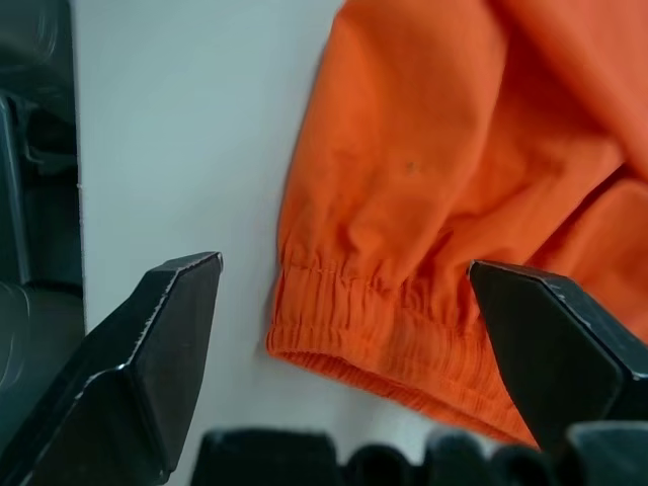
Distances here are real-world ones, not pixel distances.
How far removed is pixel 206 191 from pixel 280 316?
2.11 inches

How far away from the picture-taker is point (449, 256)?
0.137m

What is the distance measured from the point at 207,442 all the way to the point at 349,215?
0.092 m

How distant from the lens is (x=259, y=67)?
0.160 metres

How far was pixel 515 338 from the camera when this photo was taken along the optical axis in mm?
81

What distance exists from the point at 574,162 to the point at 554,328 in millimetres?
94

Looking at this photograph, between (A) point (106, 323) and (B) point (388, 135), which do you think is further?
(B) point (388, 135)

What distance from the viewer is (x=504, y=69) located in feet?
0.458

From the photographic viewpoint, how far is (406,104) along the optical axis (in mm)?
136

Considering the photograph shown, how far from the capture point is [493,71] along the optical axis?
132 millimetres

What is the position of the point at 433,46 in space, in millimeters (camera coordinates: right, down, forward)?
(38, -64, 129)

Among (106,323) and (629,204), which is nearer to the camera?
(106,323)

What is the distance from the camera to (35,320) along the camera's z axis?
1.042 feet

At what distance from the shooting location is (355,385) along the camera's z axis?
14.8cm

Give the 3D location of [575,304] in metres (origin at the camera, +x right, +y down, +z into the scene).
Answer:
(0.045, 0.011, 0.069)

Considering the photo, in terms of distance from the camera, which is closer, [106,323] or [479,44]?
[106,323]

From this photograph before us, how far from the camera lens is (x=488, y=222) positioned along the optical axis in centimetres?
13.9

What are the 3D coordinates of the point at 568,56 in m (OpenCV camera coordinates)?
(0.086, -0.064, 0.135)

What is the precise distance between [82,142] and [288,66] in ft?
0.274

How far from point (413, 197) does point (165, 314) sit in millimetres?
92

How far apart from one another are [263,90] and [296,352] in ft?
0.340
